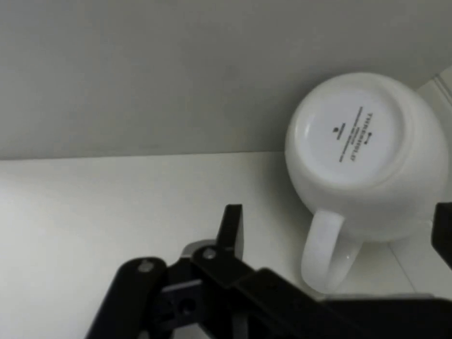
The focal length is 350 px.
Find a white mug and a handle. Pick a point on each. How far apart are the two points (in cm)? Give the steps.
White mug: pixel (368, 152), depth: about 19.7 cm
Handle: pixel (322, 240), depth: about 20.6 cm
Offset across the image: about 5.6 cm
Depth offset = 20.6 - 19.7 = 0.9 cm
Total distance = sqrt(offset across the image^2 + depth offset^2) = sqrt(5.6^2 + 0.9^2) = 5.7 cm
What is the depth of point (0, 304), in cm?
11.2
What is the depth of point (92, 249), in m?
0.138
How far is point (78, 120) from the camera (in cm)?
13.0
